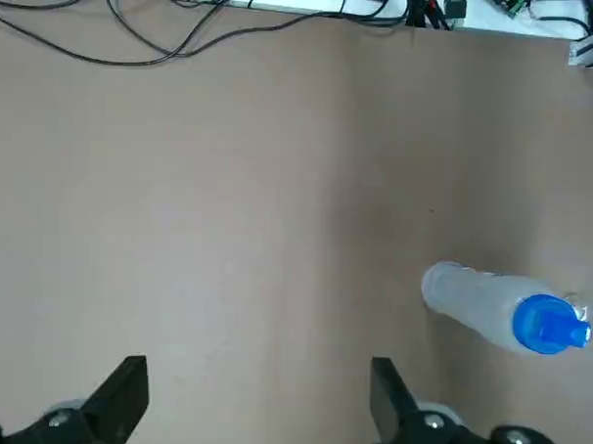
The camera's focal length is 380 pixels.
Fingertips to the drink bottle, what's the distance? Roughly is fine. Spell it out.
Three hundred seventy-eight millimetres
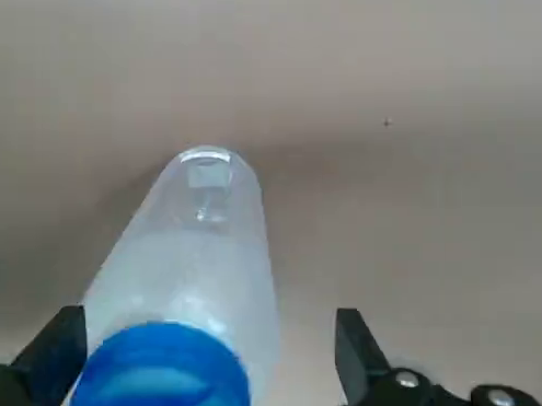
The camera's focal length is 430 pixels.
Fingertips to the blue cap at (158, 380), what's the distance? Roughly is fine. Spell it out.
Thirty-three millimetres
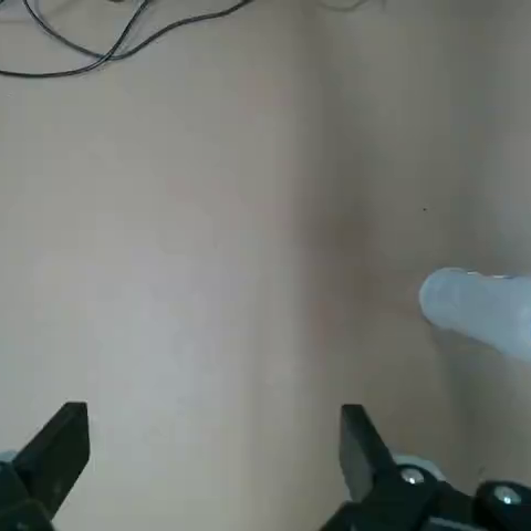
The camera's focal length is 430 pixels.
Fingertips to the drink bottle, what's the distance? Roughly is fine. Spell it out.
Three hundred eighty-nine millimetres
